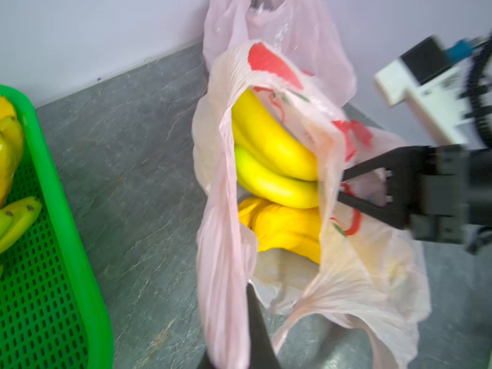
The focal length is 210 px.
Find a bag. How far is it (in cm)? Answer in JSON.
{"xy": [291, 23], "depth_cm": 45.9}
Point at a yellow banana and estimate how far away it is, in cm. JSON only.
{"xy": [260, 134], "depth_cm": 18.9}
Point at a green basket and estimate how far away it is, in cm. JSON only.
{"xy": [40, 325], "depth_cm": 23.1}
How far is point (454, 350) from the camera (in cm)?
27.2
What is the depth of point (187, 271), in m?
0.28
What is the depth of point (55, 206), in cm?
19.9
